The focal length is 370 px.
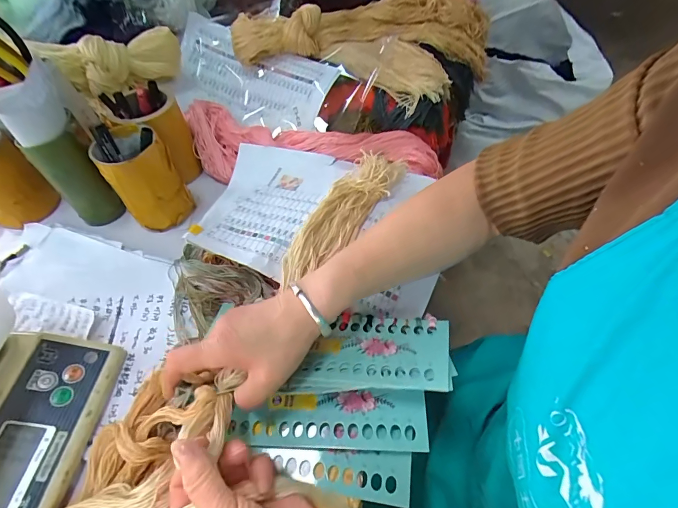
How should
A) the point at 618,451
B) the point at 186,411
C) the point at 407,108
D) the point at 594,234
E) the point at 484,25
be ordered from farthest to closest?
the point at 484,25 → the point at 407,108 → the point at 186,411 → the point at 594,234 → the point at 618,451

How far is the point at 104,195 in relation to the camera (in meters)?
0.509

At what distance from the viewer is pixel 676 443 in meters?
0.156

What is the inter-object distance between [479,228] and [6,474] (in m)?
0.476

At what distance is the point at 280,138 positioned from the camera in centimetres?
56.2

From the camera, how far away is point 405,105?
0.601 m

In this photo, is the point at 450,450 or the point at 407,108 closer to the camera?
the point at 450,450

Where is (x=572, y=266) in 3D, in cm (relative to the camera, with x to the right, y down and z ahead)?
(17.0, 0.9, 26.7)

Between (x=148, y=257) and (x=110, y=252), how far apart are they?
0.055 m

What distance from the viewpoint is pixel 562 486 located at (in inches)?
9.14

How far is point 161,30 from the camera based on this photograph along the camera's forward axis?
1.794 feet

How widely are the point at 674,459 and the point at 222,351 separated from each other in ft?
0.931

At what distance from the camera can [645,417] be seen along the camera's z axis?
0.565 feet

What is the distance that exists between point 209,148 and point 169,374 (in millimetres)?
370

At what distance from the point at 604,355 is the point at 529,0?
50.50 inches

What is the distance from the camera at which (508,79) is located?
3.305ft

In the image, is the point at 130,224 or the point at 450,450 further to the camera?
the point at 130,224

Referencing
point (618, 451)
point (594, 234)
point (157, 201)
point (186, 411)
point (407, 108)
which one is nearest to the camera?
point (618, 451)

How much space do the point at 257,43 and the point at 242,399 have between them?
0.522 meters

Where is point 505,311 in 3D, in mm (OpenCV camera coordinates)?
(542, 188, 1197)

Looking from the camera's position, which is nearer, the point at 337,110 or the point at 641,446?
the point at 641,446

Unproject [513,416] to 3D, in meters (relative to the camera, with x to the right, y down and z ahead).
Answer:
(0.141, 0.132, 0.298)

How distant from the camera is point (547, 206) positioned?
30.6 centimetres
